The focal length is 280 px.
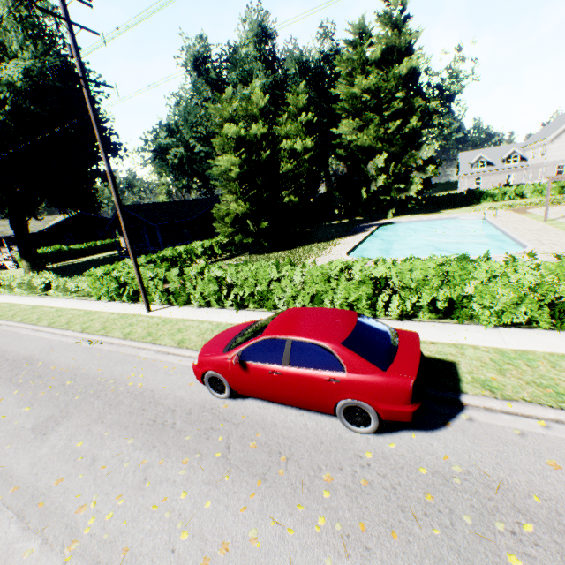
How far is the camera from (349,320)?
5.38 meters

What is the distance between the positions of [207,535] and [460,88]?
47333mm

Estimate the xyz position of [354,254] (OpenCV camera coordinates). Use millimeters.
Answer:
(5567, -2152, 21859)

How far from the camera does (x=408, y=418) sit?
4398 mm

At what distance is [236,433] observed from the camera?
5203 millimetres

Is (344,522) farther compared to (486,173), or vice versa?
(486,173)

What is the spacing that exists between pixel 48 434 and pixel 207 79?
141ft

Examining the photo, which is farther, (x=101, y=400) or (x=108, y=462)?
(x=101, y=400)

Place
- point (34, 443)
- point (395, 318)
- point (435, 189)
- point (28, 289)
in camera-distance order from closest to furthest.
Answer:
point (34, 443)
point (395, 318)
point (28, 289)
point (435, 189)

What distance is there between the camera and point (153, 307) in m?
13.0

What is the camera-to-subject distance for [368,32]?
1337 inches

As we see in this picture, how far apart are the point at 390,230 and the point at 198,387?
32208mm

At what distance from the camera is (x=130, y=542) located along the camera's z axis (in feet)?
12.0

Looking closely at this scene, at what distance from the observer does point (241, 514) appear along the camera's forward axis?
150 inches

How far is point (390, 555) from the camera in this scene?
317 centimetres

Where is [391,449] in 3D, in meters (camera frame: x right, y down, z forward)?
(1.72, 2.64, 4.45)

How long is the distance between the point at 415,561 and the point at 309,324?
3.35 meters

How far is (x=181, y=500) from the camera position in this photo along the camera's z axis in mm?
4105

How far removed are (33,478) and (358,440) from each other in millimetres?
5554

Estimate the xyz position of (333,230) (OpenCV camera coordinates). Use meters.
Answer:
(5.88, -5.99, 32.75)

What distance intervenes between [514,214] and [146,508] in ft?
112

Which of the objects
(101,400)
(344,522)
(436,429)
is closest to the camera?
(344,522)
